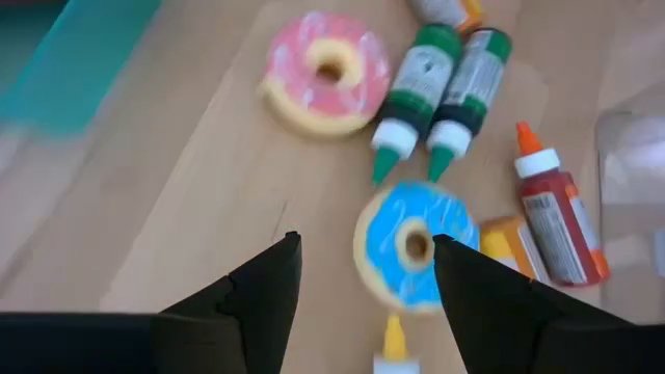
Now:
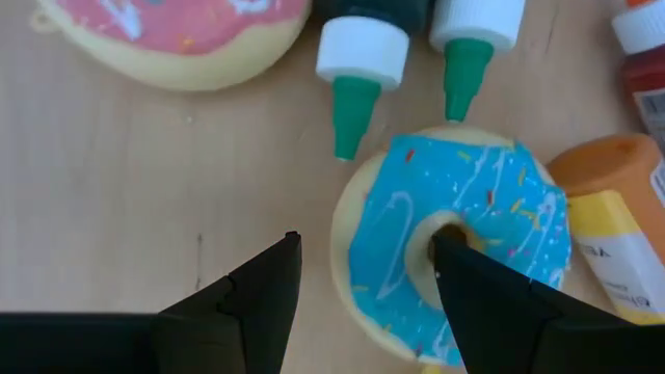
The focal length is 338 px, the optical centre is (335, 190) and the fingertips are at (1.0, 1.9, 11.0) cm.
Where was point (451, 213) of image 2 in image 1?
[422, 220]
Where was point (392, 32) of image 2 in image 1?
[410, 133]
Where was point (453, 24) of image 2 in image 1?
[438, 139]
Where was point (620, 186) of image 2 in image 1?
[505, 233]
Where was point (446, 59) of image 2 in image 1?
[431, 155]
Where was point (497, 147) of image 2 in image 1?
[448, 196]
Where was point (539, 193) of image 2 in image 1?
[465, 223]
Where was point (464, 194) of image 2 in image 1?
[430, 212]
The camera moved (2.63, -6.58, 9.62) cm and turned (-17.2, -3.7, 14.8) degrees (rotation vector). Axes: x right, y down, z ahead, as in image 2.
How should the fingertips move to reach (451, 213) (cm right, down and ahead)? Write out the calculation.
In image 1: (422, 220)
Lens distortion: small
Without the rotation = (422, 220) rotated by (17.2, 3.7, -14.8) degrees = (440, 90)
Shift in y = 90 - 213 = -123 px
Pixels from centre = 90 - 190 = -100 px
Depth = (focal length * move down - pixels from centre * move ahead) / shift = (338 * (-6.58) - (-100) * 9.62) / (-123) = (-2224.04 - (-962)) / (-123) = -1262.04 / (-123) = 10.3 cm
Right of the camera = (x - centre x) * depth / focal length = (451 - 335) * 10.3 / 338 = 3.5 cm
Down from the camera = (y - centre y) * depth / focal length = (213 - 190) * 10.3 / 338 = 0.7 cm
From the fingertips = (right, down, depth) - fingertips = (3.5, 0.7, 10.3) - (1.0, 1.9, 11.0) = (2.5, -1.2, -0.7) cm
Between the fingers? maybe
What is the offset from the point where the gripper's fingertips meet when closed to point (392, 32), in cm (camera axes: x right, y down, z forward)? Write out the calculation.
In image 1: (410, 133)
Lens distortion: small
Without the rotation = (410, 133) rotated by (17.2, 3.7, -14.8) degrees = (410, -5)
Shift in y = -5 - 32 = -37 px
Pixels from centre = -5 - 190 = -195 px
Depth = (focal length * move down - pixels from centre * move ahead) / shift = (338 * (-6.58) - (-195) * 9.62) / (-37) = (-2224.04 - (-1875.9)) / (-37) = -348.14 / (-37) = 9.4 cm
Right of the camera = (x - centre x) * depth / focal length = (392 - 335) * 9.4 / 338 = 1.6 cm
Down from the camera = (y - centre y) * depth / focal length = (32 - 190) * 9.4 / 338 = -4.4 cm
From the fingertips = (right, down, depth) - fingertips = (1.6, -4.4, 9.4) - (1.0, 1.9, 11.0) = (0.6, -6.3, -1.6) cm
Between the fingers? no
